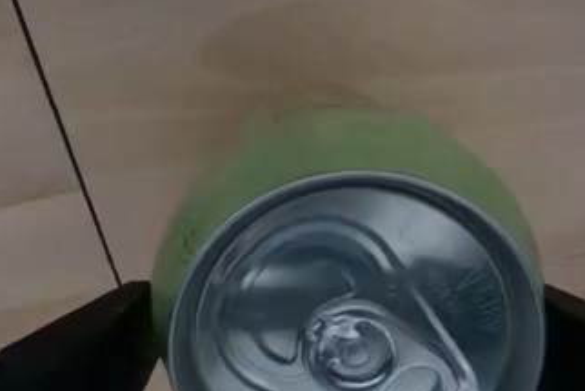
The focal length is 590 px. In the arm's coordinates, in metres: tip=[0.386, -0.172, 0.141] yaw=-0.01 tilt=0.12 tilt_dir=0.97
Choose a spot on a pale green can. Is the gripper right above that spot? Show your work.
Pale green can: pixel (337, 222)
Spot straight below the gripper: (341, 311)
Gap right in the picture ~ -0.003 m
Gap up in the picture ~ 0.022 m
Picture right, in the arm's axes = (cos(yaw), sin(yaw)) = (cos(-0.01), sin(-0.01)) = (1.000, -0.010)
Picture up, in the arm's axes = (-sin(yaw), cos(yaw)) = (0.010, 1.000)
Move = gap right * picture right + gap up * picture up = -0.003 * (1.000, -0.010) + 0.022 * (0.010, 1.000) = (-0.003, 0.022) m
New position = tip + move = (0.386, -0.172) + (-0.003, 0.022) = (0.383, -0.150) m
Distance to move = sqrt((-0.003)**2 + 0.022**2) = 0.022 m
Lined up (within 0.02 m)? 0.022 >= 0.02, so no
